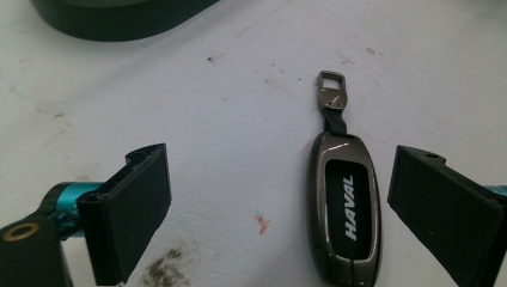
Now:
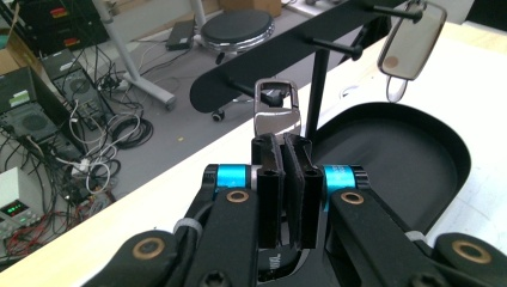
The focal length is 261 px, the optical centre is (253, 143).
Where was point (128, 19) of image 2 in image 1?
out of view
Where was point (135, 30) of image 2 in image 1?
out of view
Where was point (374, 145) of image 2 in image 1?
out of view
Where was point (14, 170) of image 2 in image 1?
out of view
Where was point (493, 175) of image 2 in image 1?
out of view
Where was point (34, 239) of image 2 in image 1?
out of view
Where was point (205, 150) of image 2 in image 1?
out of view
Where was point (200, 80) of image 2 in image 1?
moved
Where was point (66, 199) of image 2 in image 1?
out of view
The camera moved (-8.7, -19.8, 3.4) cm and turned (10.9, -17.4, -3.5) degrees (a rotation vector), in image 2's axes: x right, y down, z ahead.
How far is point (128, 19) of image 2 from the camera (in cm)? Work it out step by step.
Match in image 1: out of view, so can't triangulate
Estimated depth ≈ 157.4 cm
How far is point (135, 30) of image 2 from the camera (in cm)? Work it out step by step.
Match in image 1: out of view, so can't triangulate
Estimated depth ≈ 160.7 cm
